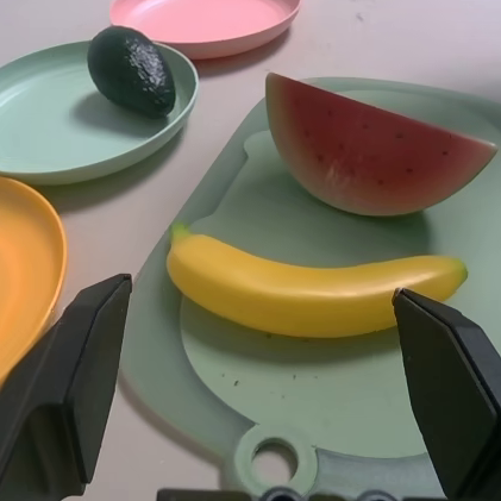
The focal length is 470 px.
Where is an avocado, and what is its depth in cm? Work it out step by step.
Position in the image: (130, 70)
Endpoints: (105, 30), (156, 118)
Apparent size = sqrt((156 - 105)^2 + (118 - 30)^2) = 102 px
Actual size: about 7.5 cm
Depth = focal length * actual size / apparent size = 470 * 7.5 / 102 = 34.6 cm
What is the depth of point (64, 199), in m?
0.31
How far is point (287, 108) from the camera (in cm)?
27.1
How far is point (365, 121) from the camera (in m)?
0.25
